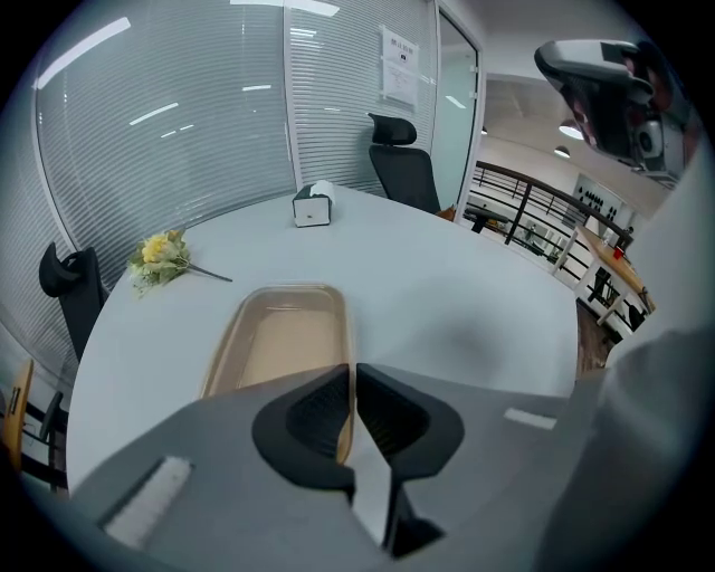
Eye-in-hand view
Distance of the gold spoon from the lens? Not in frame.
Where in the image do you see a shallow tan tray, and how far from the camera (in centimeters)? (279,336), 17.6 cm
